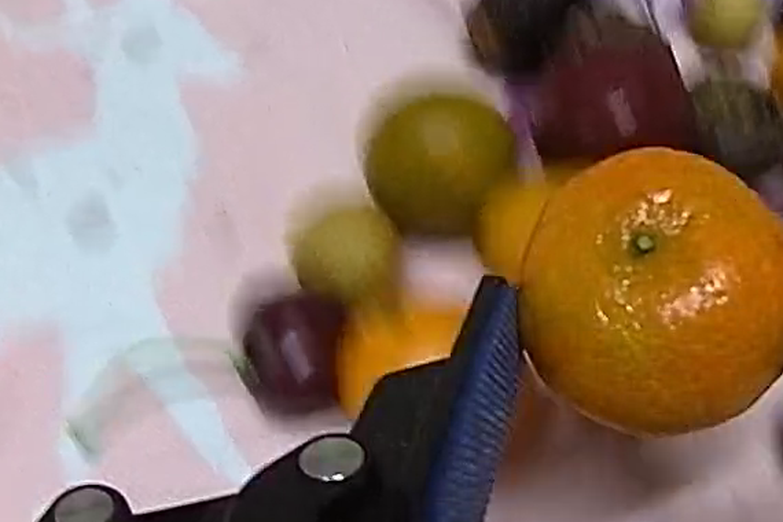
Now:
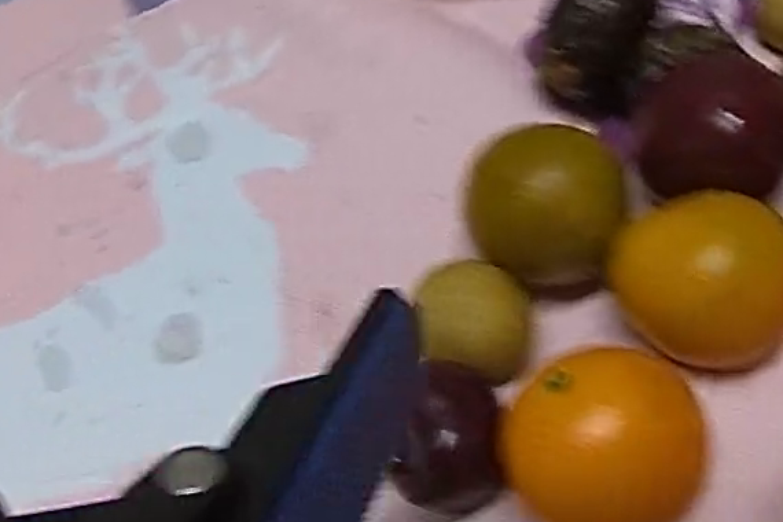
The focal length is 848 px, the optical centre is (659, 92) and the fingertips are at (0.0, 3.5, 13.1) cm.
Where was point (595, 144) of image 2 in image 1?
[495, 112]
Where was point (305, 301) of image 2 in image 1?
[209, 203]
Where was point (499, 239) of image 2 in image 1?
[385, 182]
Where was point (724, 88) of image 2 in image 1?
[629, 83]
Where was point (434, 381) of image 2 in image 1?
[297, 300]
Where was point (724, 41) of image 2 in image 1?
[650, 32]
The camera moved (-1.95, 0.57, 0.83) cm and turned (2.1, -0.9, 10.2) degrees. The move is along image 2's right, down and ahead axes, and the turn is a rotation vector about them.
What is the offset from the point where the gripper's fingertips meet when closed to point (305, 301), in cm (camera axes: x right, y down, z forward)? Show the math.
In image 1: (209, 203)
Lens distortion: too large to triangulate
Depth by eye ≈ 18.2 cm
Right of the camera ≈ -8.3 cm
Down from the camera ≈ 4.9 cm
From the fingertips = (right, down, depth) - fingertips = (-8.3, 4.9, 18.2) - (0.0, 3.5, 13.1) = (-8.3, 1.4, 5.1) cm
Is that point where the fingertips would close? no
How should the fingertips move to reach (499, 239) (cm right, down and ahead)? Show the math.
In image 1: (385, 182)
Lens distortion: too large to triangulate
Depth by eye ≈ 17.4 cm
Right of the camera = (x - centre x) · depth / focal length = (499 - 659) · 17.4 / 848 = -3.3 cm
Down from the camera = (y - centre y) · depth / focal length = (239 - 92) · 17.4 / 848 = 3.0 cm
From the fingertips = (right, down, depth) - fingertips = (-3.3, 3.0, 17.4) - (0.0, 3.5, 13.1) = (-3.3, -0.5, 4.3) cm
Is that point where the fingertips would close? no
